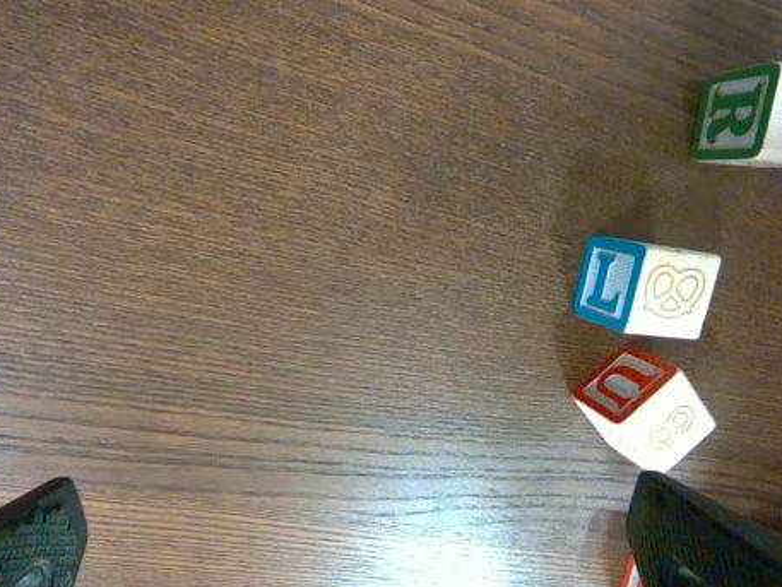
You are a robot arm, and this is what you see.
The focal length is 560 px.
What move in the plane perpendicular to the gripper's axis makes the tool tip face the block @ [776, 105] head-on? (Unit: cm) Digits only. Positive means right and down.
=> [13, -5]
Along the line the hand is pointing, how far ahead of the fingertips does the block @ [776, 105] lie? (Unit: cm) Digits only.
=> 12
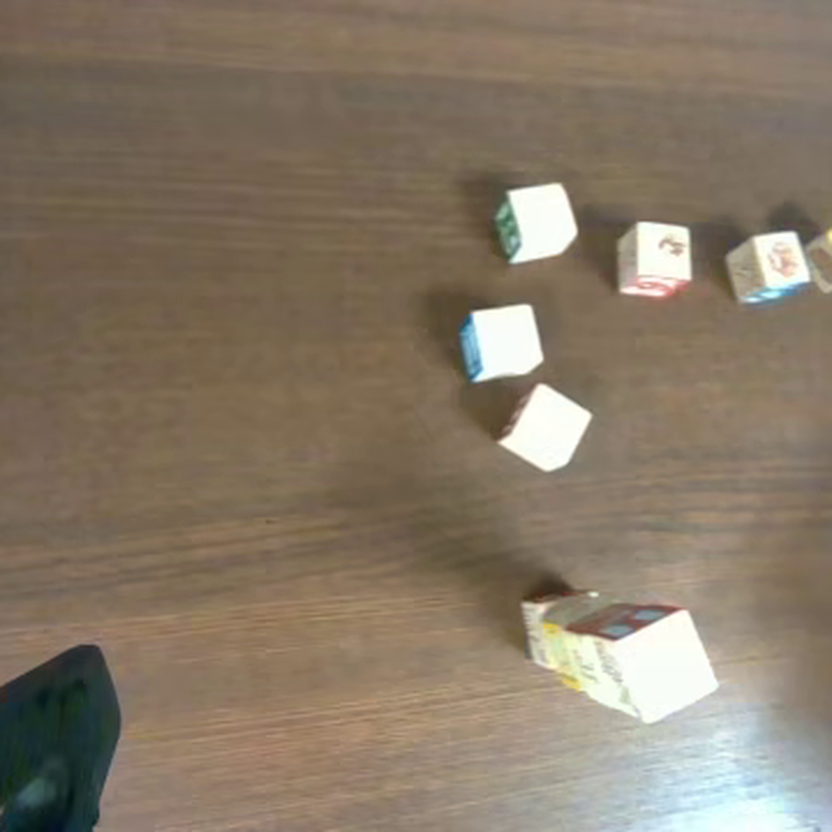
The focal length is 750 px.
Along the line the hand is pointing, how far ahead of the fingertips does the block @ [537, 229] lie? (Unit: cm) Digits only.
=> 32
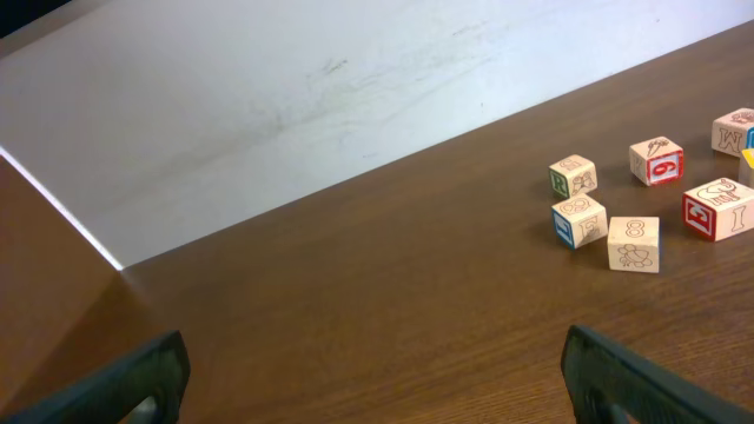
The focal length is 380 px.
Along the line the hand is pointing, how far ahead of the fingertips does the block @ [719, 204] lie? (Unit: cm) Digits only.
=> 17
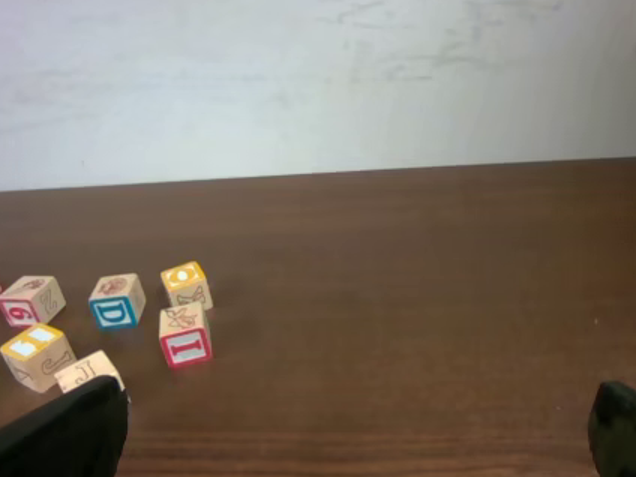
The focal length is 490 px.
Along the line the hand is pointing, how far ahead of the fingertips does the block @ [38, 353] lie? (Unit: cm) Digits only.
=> 18
